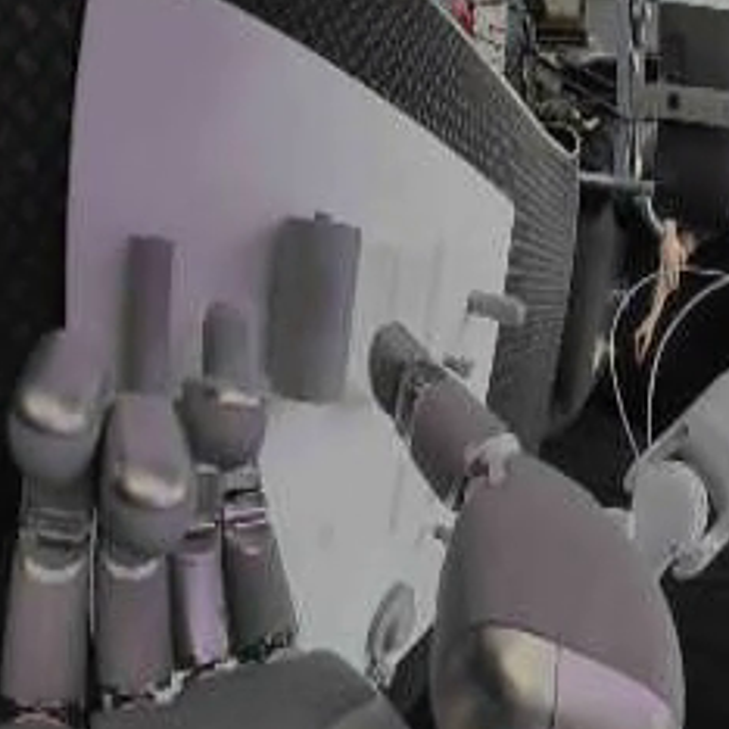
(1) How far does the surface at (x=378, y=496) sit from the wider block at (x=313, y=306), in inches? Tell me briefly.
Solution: Estimated: 5.8 inches.
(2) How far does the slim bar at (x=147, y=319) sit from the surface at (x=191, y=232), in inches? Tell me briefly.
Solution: Estimated: 1.4 inches.
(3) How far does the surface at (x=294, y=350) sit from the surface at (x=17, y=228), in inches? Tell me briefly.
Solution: Estimated: 4.3 inches.
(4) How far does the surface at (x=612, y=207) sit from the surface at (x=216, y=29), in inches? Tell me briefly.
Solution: Estimated: 58.5 inches.
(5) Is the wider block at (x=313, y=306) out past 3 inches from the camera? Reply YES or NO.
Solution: YES
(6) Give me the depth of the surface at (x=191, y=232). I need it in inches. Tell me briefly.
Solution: It's 5.5 inches away.
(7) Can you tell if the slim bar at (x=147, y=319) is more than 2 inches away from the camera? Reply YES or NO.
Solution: YES
